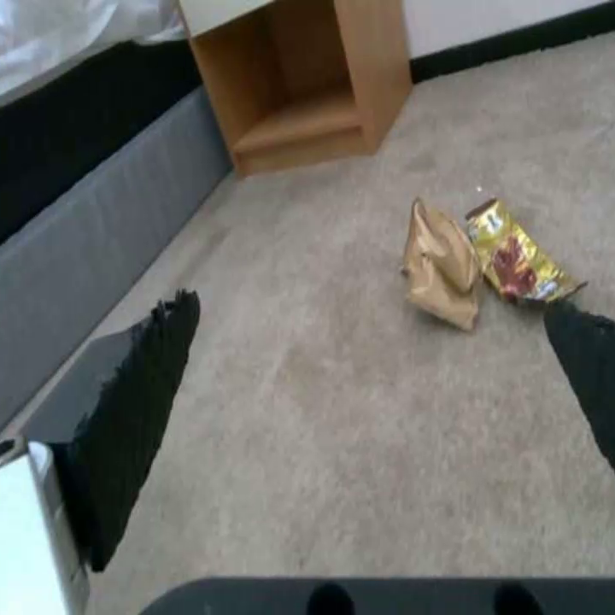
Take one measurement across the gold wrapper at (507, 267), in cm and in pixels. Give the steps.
Actual span ≈ 7.4 cm
Edges: (492, 284), (533, 242)
Apparent span = sqrt((533 - 492)^2 + (284 - 242)^2) = 59 px
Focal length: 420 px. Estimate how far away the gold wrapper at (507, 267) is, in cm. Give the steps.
Depth = focal length * actual span / apparent span = 420 * 7.4 / 59 = 52.7 cm
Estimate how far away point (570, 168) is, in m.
0.628
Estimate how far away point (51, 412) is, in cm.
8.1
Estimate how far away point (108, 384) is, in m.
0.085
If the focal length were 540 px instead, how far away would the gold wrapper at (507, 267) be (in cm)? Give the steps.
Depth = focal length * actual span / apparent span = 540 * 7.4 / 59 = 67.7 cm
